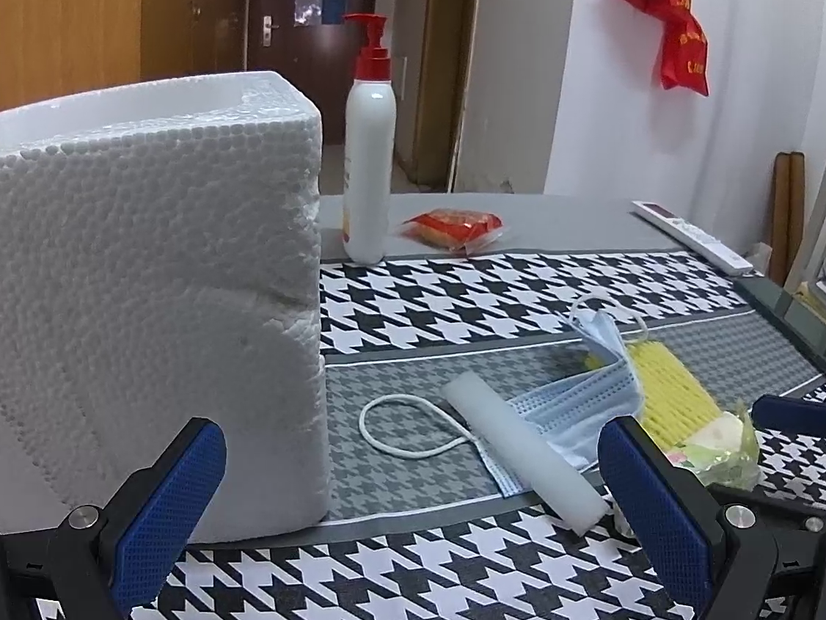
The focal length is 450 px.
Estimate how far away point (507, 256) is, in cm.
40.2
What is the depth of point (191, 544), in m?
0.153
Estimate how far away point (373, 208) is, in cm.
34.7
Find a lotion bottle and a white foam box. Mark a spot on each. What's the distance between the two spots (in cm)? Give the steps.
Lotion bottle: pixel (372, 97), depth ≈ 31.2 cm
White foam box: pixel (86, 272), depth ≈ 8.5 cm
Offset across the image ≈ 14.5 cm
Depth offset = 31.2 - 8.5 = 22.7 cm
Distance = √(offset across the image² + depth offset²) = √(14.5² + 22.7²) = 26.9 cm
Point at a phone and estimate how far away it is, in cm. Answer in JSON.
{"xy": [780, 312], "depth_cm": 34.0}
